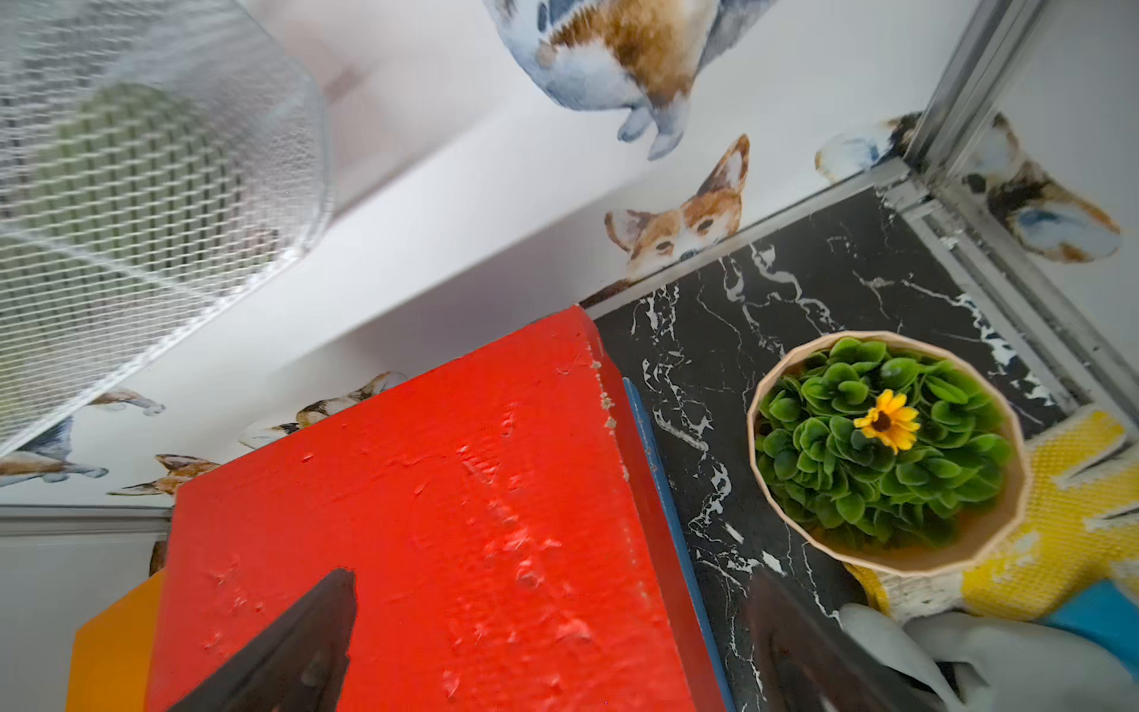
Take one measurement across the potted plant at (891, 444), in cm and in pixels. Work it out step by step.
Real size ≈ 13.8 cm
Endpoints: (854, 563), (924, 343)
Size in the image = √((924 − 854)² + (563 − 343)²) = 231 px
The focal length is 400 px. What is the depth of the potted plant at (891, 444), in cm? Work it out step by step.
Depth = focal length × real size ÷ size in the image = 400 × 13.8 ÷ 231 = 23.9 cm
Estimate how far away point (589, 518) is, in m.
0.182
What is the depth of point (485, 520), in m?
0.200
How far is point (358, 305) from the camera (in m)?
0.423
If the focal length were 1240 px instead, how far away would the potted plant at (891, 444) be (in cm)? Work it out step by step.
Depth = focal length × real size ÷ size in the image = 1240 × 13.8 ÷ 231 = 74.1 cm
